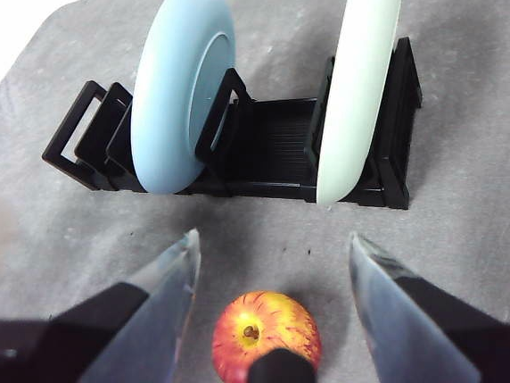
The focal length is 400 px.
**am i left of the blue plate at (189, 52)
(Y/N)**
N.

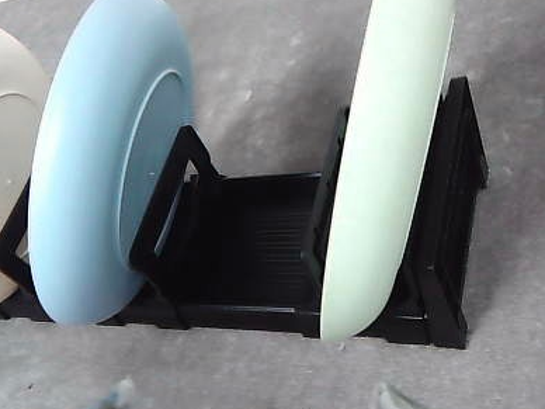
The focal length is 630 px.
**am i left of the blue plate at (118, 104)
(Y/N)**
N.

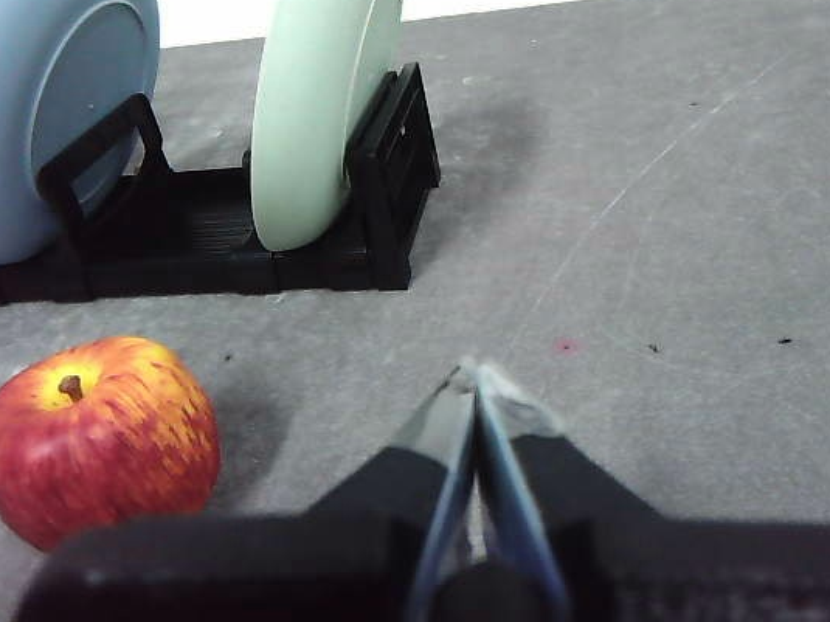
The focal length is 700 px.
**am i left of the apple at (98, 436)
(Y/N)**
N.

